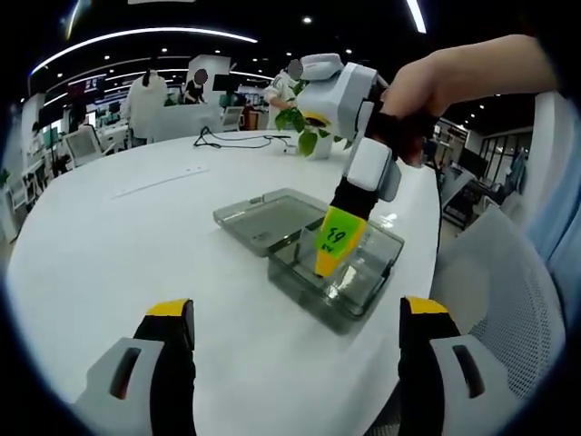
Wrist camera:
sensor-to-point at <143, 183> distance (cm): 37
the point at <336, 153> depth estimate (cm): 89
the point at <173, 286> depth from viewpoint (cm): 18
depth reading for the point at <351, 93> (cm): 12
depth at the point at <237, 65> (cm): 400
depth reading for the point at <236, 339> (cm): 15
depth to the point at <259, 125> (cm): 406
